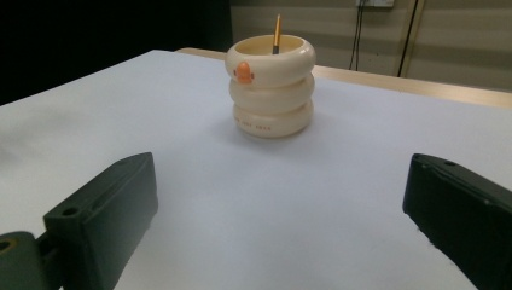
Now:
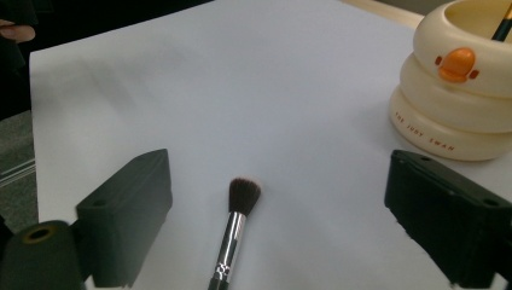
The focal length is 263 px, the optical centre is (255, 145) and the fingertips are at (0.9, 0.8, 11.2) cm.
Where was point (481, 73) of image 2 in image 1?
[256, 74]
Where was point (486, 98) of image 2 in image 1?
[270, 89]
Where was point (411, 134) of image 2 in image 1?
[246, 128]
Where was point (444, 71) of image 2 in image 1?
[240, 78]
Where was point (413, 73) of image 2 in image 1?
[233, 87]
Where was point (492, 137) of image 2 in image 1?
[290, 114]
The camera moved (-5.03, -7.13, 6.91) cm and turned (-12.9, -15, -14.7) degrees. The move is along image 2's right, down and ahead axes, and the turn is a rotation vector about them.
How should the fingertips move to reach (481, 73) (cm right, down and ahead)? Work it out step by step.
Same point in image 1: (256, 74)
Lens distortion: small
Corrected for the turn = (256, 74) rotated by (12.9, 15, 14.7) degrees = (359, 13)
Shift in x = 359 - 481 = -122 px
Pixels from centre = 359 - 255 = 104 px
Depth = (focal length × move right - pixels from centre × move ahead) / shift = (263 × (-5.03) - 104 × 6.91) / (-122) = (-1322.89 - 718.64) / (-122) = -2041.53 / (-122) = 16.7 cm
Right of the camera ≈ 14.5 cm
Down from the camera ≈ -4.6 cm
From the fingertips = (right, down, depth) - fingertips = (14.5, -4.6, 16.7) - (0.9, 0.8, 11.2) = (13.6, -5.4, 5.5) cm
Would the fingertips close on that exact spot? no
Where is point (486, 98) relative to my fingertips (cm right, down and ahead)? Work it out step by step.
Same point in image 1: (270, 89)
Lens distortion: small
Corrected for the turn = (270, 89) rotated by (12.9, 15, 14.7) degrees = (370, 34)
Shift in x = 370 - 486 = -116 px
Pixels from centre = 370 - 255 = 115 px
Depth = (focal length × move right - pixels from centre × move ahead) / shift = (263 × (-5.03) - 115 × 6.91) / (-116) = (-1322.89 - 794.65) / (-116) = -2117.54 / (-116) = 18.3 cm
Right of the camera ≈ 16.3 cm
Down from the camera ≈ -3.3 cm
From the fingertips = (right, down, depth) - fingertips = (16.3, -3.3, 18.3) - (0.9, 0.8, 11.2) = (15.4, -4.1, 7.1) cm
Would the fingertips close on that exact spot? no
